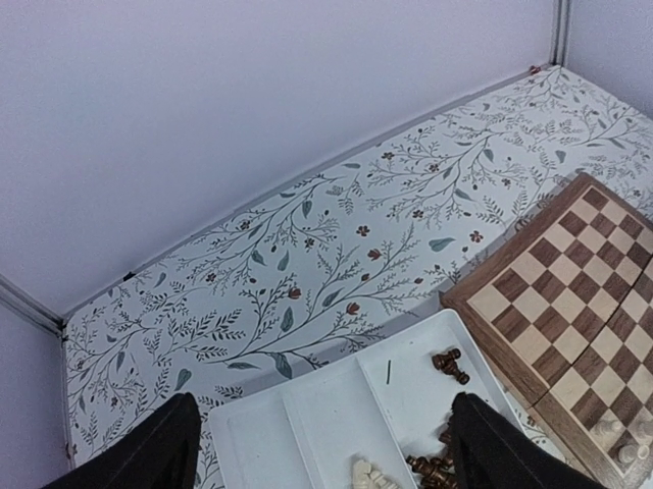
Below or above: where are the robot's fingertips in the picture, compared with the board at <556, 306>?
below
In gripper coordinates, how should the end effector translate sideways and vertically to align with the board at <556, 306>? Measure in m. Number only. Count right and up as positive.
[0.232, -0.098]
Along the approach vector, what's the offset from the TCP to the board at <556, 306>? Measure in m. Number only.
0.172
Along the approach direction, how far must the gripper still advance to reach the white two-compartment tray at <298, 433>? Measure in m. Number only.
0.129
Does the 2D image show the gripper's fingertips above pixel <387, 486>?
yes
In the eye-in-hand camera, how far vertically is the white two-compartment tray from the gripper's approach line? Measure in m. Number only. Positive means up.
-0.213
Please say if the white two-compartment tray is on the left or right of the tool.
left
